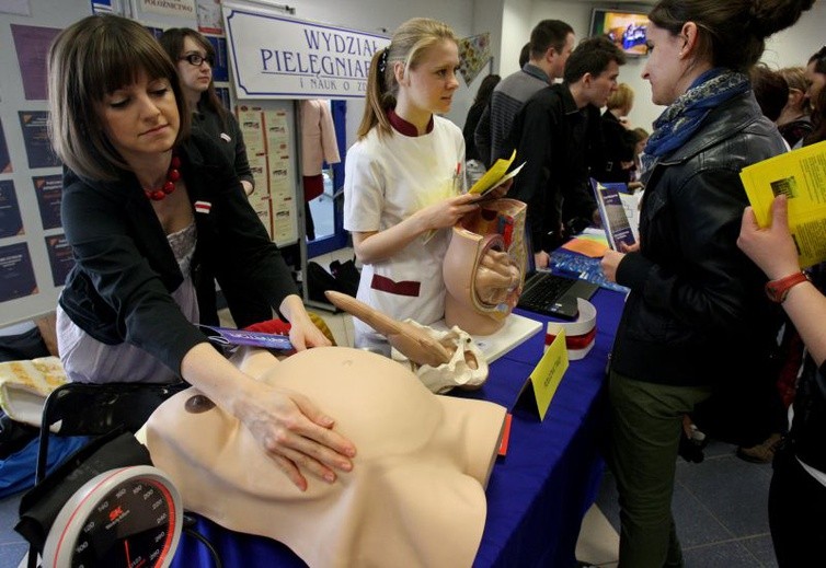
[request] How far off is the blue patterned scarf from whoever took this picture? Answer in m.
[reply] The range from the camera to the blue patterned scarf is 1.25m.
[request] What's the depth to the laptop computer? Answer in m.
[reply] The estimated depth of the laptop computer from the camera is 1.95m.
